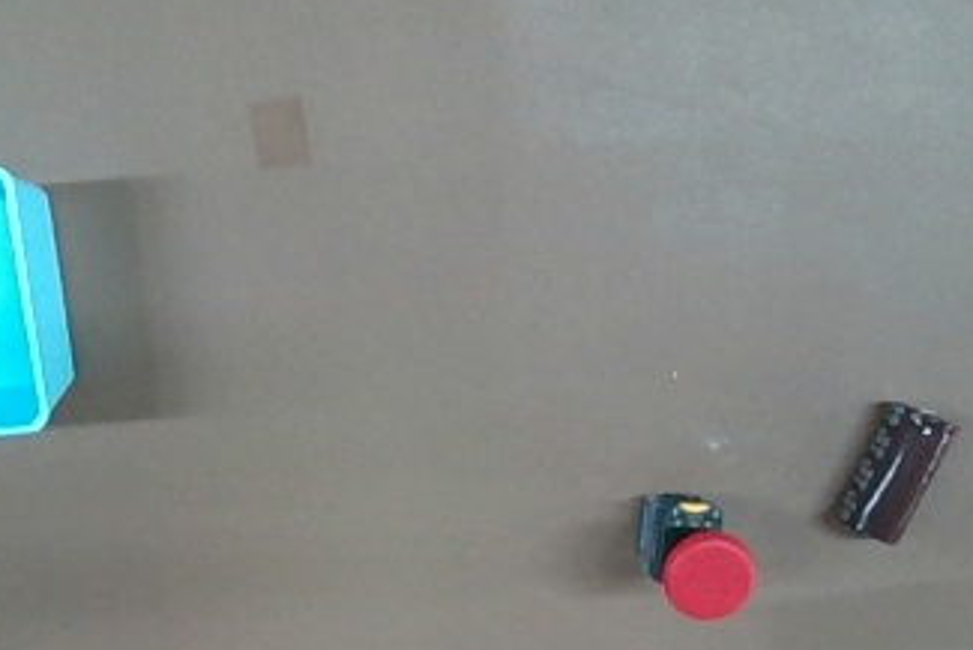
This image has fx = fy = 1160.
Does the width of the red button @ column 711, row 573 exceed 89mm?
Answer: No
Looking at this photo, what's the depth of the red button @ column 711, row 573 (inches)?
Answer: 19.2
